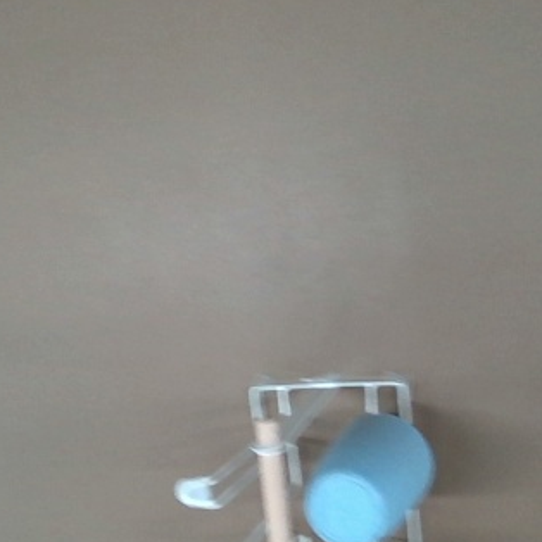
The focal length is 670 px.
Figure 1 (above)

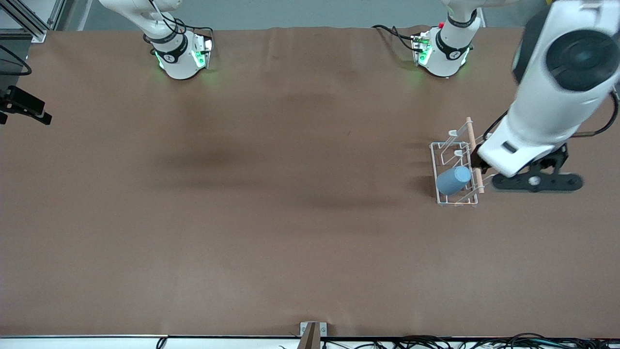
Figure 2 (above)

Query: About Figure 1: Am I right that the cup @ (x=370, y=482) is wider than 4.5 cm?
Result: yes
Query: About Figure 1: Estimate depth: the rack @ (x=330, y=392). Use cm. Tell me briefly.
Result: Close to 58 cm.
